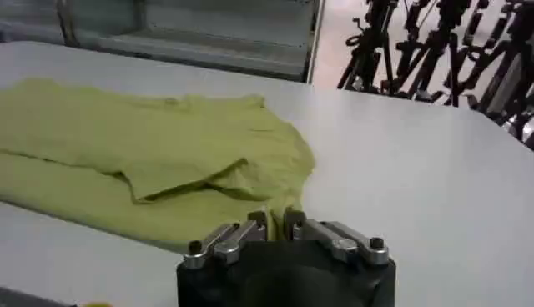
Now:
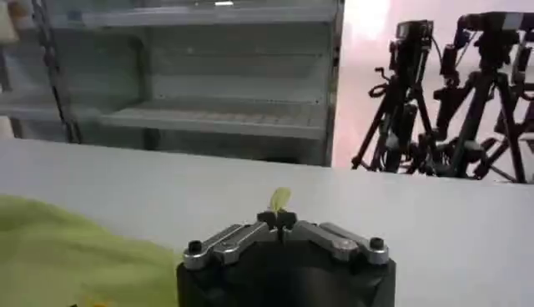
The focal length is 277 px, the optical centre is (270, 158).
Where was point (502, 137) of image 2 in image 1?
[449, 91]
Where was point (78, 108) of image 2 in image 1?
[80, 30]
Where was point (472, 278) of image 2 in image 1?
[369, 132]
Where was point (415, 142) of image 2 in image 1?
[378, 86]
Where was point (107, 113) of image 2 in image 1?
[105, 37]
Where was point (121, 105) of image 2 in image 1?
[117, 31]
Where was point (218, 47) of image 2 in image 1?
out of view
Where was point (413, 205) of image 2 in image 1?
[350, 105]
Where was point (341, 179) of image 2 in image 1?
[307, 90]
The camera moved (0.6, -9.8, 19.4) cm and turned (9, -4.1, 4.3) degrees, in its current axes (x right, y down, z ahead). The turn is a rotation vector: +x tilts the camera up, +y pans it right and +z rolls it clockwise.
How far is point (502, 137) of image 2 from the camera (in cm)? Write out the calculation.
Match in image 1: (449, 91)
Lens distortion: small
Without the rotation = (449, 91) rotated by (-9, 4.1, -4.3) degrees = (468, 119)
Disparity in x = 468 - 502 = -34 px
Pixels from centre = 468 - 270 = 198 px
Depth = (focal length * move right - pixels from centre * move ahead) / disparity = (277 * 0.6 - 198 * 19.4) / (-34) = (166.2 - 3841.2) / (-34) = -3675 / (-34) = 108.1 cm
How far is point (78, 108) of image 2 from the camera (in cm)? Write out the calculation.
Match in image 1: (80, 30)
Lens distortion: small
Without the rotation = (80, 30) rotated by (-9, 4.1, -4.3) degrees = (110, 96)
Disparity in x = 110 - 78 = 32 px
Pixels from centre = 110 - 270 = -160 px
Depth = (focal length * move right - pixels from centre * move ahead) / disparity = (277 * 0.6 - (-160) * 19.4) / 32 = (166.2 - (-3104)) / 32 = 3270.2 / 32 = 102.2 cm
